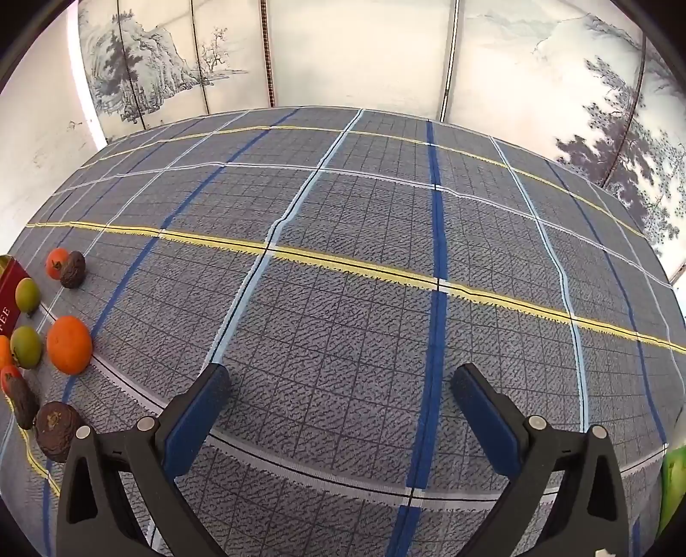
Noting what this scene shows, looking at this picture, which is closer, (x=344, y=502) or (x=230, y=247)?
(x=344, y=502)

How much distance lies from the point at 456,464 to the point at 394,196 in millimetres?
183

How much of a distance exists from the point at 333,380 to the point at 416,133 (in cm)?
31.4

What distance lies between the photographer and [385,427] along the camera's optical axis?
0.099m

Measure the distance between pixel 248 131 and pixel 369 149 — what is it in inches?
7.03

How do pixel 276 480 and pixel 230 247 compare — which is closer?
pixel 276 480

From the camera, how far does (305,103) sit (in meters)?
0.621

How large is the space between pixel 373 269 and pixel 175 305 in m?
0.119

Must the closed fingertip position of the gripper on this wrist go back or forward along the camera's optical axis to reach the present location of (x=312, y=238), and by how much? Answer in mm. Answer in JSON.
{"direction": "forward", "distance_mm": 36}

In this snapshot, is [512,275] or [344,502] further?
[512,275]

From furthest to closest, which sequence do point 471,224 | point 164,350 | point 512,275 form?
point 471,224 → point 512,275 → point 164,350

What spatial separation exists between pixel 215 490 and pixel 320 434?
2.18 inches

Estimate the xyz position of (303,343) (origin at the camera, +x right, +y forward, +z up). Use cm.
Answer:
(-1.8, 12.3, -2.5)

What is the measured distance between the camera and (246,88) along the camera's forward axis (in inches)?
25.51

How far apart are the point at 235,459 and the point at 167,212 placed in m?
0.206

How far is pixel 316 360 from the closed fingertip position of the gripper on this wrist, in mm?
17

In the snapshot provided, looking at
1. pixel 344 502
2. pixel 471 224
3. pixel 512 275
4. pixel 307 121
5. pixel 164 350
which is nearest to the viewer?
pixel 344 502

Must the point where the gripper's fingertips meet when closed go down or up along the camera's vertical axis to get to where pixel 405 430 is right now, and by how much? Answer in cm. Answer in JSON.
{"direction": "down", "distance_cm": 2.2}

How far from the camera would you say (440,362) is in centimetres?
11.6

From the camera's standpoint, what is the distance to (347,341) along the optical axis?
0.406 ft

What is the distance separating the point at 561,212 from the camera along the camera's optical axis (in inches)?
7.96

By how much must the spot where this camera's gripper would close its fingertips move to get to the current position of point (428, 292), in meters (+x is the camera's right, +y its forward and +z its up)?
(0.047, 0.011, 0.036)

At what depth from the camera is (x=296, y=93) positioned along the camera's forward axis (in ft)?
1.963

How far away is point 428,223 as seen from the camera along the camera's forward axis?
17.5 centimetres

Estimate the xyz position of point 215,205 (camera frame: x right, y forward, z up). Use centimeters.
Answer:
(-10.3, 19.2, 7.1)

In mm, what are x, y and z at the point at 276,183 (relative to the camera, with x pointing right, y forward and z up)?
(-55, 206, 92)

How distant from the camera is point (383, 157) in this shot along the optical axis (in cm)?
23.6
